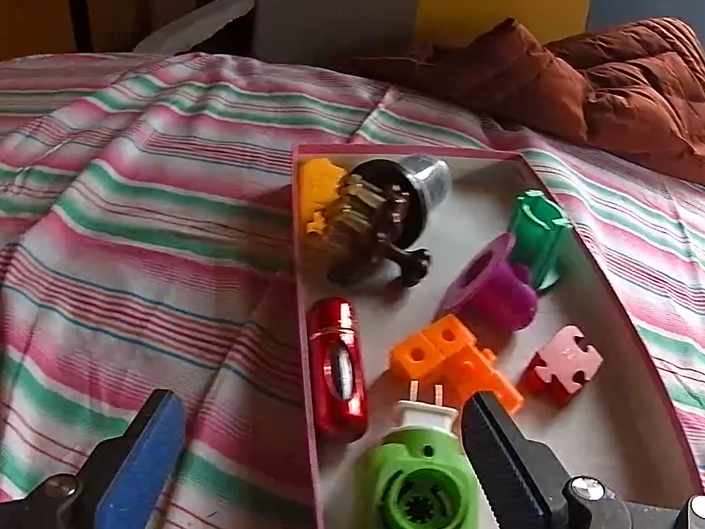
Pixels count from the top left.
Find the depth of the green plug @ (416, 506). Use cm.
14.8
Which of these two is further from the camera: the brown quilt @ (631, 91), the red cylinder?
brown quilt
Can you estimate how wide the red cylinder actually is? Use cm.
2.4
